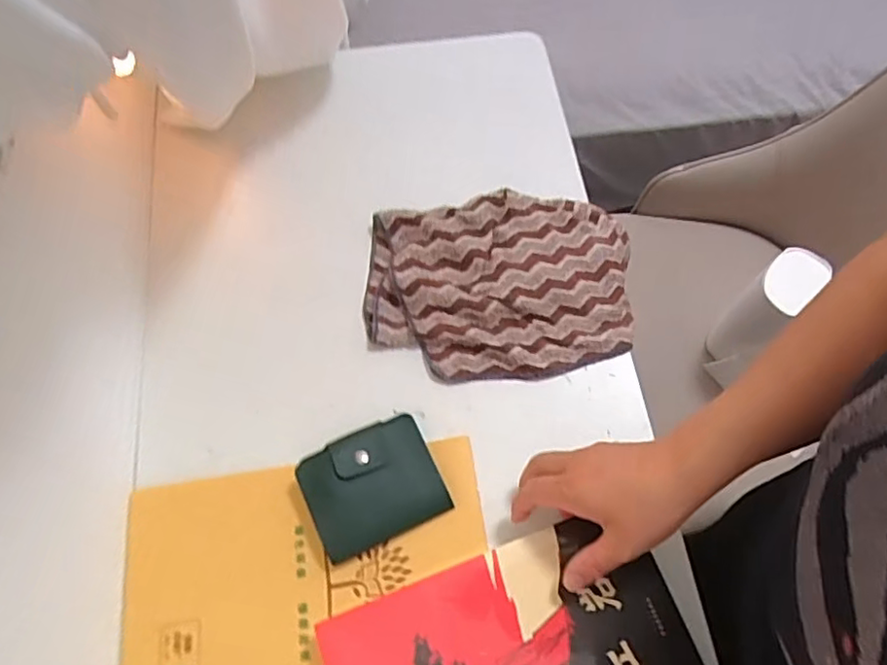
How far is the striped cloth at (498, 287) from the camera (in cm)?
52.7
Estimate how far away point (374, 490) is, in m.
0.445
